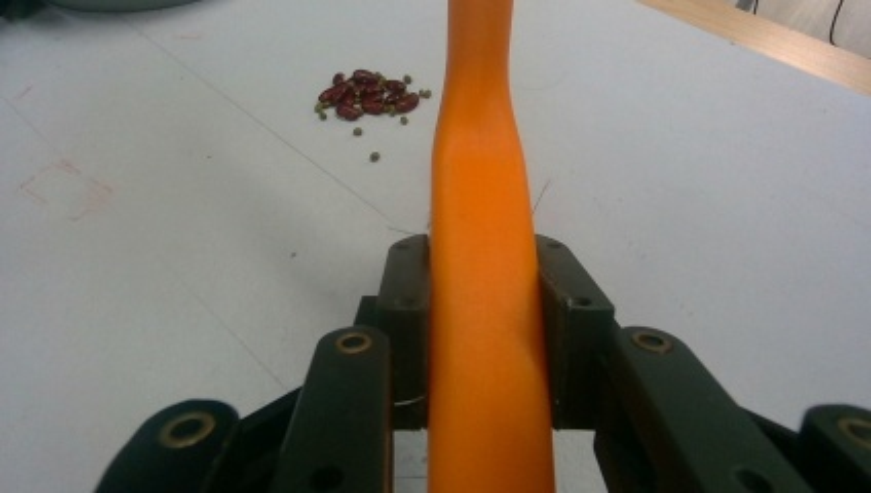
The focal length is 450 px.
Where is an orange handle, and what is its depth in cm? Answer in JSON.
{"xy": [491, 450], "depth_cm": 7.4}
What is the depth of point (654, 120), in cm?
28.6
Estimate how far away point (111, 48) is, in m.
0.300
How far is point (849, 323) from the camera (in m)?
0.214
